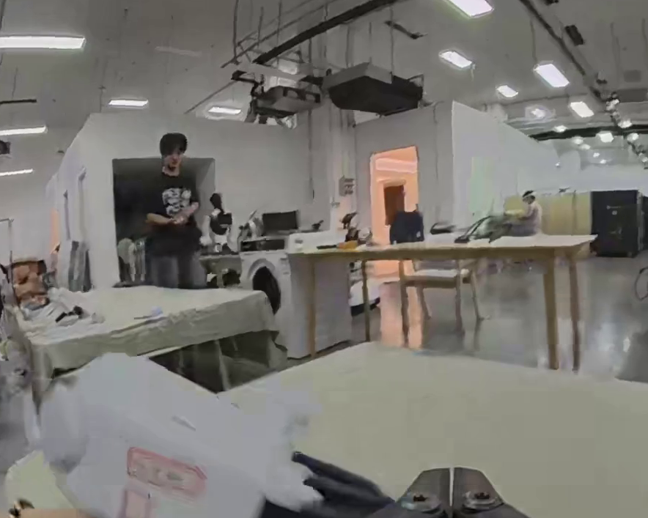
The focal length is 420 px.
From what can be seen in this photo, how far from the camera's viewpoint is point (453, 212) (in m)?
7.038

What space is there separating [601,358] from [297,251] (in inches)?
80.51

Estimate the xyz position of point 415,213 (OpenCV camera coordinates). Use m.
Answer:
(0.612, -0.312, 2.762)

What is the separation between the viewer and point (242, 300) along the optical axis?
2.128 m

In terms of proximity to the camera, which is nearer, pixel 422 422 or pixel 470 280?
pixel 422 422

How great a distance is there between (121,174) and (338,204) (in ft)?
13.694

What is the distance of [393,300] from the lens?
484.9 cm

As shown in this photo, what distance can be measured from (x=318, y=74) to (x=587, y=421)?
8.191 metres

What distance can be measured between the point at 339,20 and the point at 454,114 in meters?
2.902

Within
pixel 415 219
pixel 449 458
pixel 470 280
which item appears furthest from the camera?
pixel 470 280

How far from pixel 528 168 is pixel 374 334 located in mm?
6287

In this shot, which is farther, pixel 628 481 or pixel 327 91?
pixel 327 91

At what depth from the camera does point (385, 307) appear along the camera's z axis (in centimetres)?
448.5

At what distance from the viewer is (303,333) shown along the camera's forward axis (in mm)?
2842

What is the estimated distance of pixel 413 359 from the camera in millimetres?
1208

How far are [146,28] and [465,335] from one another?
7.795 m

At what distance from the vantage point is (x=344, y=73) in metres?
6.694

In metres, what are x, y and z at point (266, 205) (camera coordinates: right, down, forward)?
(-1.129, -1.020, 8.050)

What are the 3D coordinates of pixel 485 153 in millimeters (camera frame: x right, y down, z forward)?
(3048, -2128, 7538)

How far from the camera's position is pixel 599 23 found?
6.165 m

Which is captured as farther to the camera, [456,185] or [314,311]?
[456,185]

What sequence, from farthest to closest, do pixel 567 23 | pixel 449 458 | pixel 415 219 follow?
pixel 567 23 → pixel 415 219 → pixel 449 458

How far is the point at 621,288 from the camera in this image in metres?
4.011
